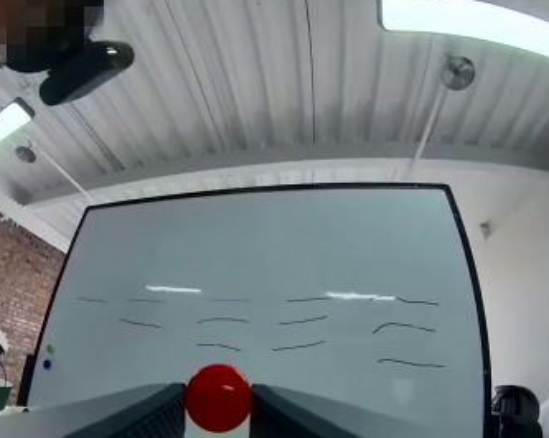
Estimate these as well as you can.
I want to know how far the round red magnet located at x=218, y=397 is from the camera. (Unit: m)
Roughly 0.08 metres.
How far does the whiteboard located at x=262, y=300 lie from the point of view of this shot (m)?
Roughly 0.56 metres.
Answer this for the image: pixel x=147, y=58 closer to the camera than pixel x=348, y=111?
Yes.
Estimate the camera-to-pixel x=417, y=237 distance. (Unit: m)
Roughly 0.60 metres.
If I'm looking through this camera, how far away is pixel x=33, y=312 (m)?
Roughly 2.46 metres.
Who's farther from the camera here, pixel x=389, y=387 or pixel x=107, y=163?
Pixel x=107, y=163.
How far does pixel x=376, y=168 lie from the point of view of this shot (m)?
Roughly 2.21 metres.
